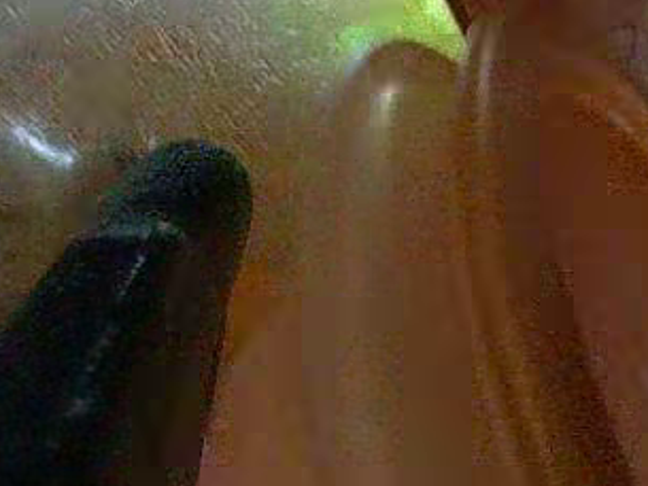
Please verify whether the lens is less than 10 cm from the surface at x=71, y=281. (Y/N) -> Y.
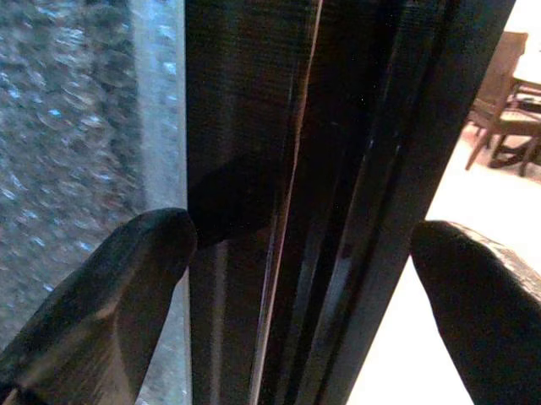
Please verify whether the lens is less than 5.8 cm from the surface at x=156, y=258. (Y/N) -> N.
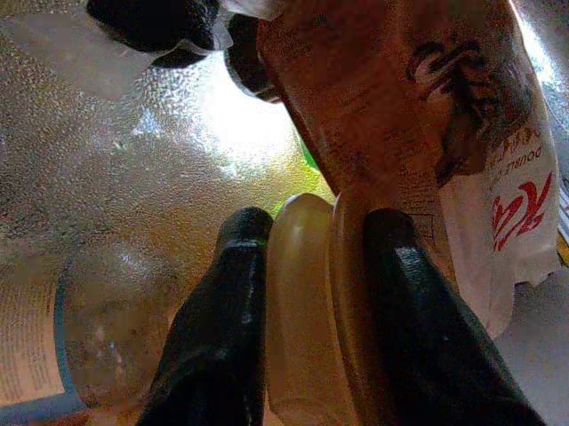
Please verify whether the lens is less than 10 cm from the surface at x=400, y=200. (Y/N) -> N.
